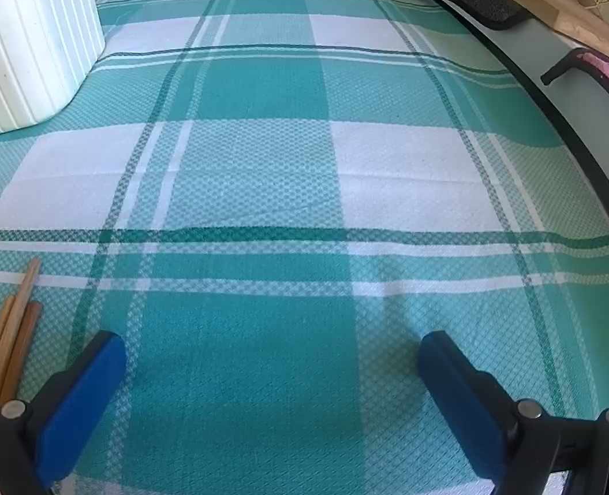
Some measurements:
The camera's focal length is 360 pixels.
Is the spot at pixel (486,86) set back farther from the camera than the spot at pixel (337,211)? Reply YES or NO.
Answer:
YES
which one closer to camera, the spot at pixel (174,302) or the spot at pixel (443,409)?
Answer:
the spot at pixel (443,409)
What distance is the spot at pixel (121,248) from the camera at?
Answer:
12.8 cm
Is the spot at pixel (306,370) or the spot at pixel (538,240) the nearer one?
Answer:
the spot at pixel (306,370)
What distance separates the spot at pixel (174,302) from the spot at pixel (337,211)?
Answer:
7.4 cm
